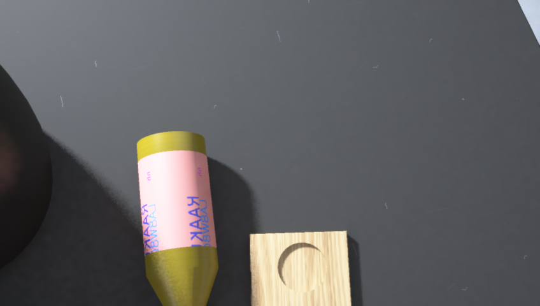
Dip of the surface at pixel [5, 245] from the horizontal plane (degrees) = 82°
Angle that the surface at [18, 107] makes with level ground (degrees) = 88°
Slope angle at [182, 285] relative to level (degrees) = 26°
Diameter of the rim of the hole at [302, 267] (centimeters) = 3.7 centimeters
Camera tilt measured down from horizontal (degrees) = 74°
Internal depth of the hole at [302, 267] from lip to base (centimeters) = 0.3 centimeters
